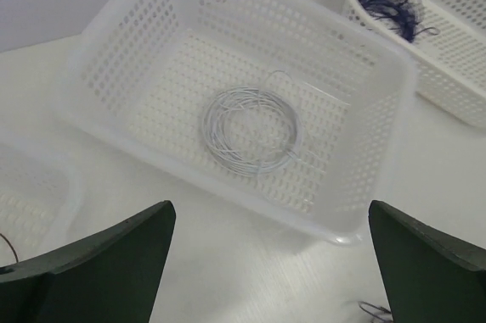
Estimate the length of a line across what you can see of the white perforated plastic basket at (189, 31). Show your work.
Actual size ≈ 34.7 cm
Opposite edges: (95, 18), (391, 157)
Size in the image = √((391 − 95)² + (157 − 18)²) = 327 px
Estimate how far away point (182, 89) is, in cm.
44.8
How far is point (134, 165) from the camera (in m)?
0.411
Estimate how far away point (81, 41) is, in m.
0.334
